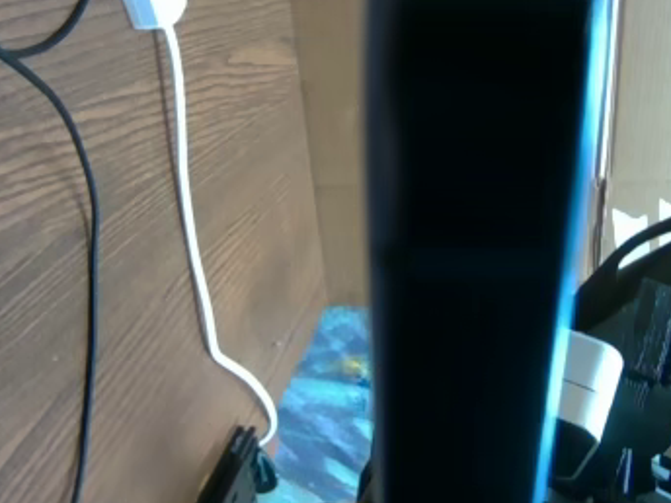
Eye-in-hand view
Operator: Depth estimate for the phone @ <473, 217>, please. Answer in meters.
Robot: 0.043
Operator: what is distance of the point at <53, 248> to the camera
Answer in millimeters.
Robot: 425
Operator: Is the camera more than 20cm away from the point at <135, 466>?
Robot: yep
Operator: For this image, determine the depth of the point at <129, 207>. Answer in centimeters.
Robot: 50.8
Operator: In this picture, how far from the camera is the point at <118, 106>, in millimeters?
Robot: 493
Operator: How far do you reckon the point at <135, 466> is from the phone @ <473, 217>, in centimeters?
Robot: 51.8
